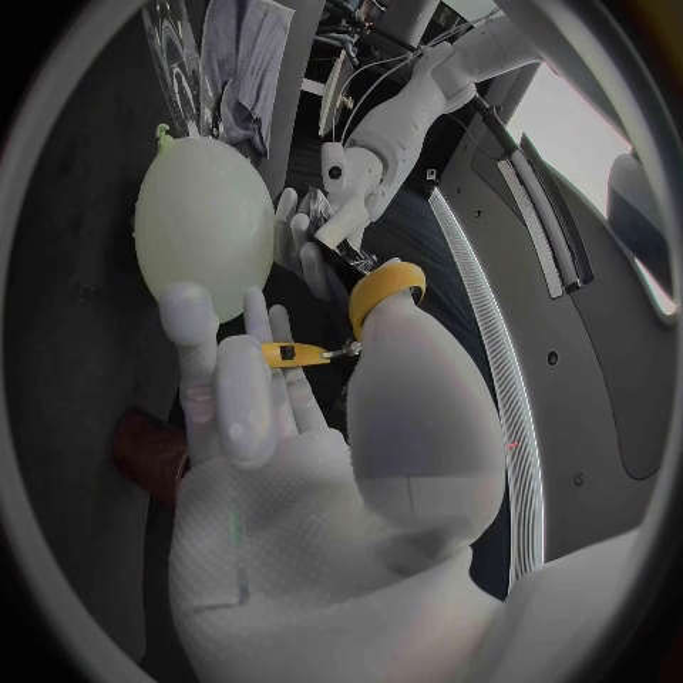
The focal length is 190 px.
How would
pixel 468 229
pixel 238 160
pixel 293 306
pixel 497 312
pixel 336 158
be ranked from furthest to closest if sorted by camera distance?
pixel 468 229, pixel 497 312, pixel 293 306, pixel 336 158, pixel 238 160

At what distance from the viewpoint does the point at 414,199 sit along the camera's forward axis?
2.126 meters

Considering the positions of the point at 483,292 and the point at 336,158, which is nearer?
the point at 336,158

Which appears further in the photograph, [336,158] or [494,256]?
[494,256]

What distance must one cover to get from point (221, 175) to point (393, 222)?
1799 millimetres

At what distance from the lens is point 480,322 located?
4.818ft

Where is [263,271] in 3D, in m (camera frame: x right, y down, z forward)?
(-0.078, -0.060, 0.192)

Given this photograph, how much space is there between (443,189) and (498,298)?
158.4 cm

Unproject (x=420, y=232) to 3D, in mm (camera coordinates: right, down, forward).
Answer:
(865, -896, 1761)

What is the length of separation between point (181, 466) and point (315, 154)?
2.302 meters

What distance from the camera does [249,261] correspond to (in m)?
0.164

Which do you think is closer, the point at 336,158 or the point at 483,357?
the point at 336,158

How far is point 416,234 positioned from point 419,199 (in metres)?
0.890

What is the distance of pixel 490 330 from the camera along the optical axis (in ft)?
4.476

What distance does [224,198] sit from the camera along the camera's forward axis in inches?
4.95

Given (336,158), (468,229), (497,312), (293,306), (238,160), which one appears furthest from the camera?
(468,229)

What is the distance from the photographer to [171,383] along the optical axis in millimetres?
265

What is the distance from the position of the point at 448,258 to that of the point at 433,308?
0.843m

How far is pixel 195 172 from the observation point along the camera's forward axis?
0.107 metres

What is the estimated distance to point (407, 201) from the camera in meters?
2.000

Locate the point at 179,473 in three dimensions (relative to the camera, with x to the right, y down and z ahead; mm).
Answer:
(-179, 121, 156)

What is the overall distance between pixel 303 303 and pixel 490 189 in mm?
2151

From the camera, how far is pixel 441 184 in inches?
83.98
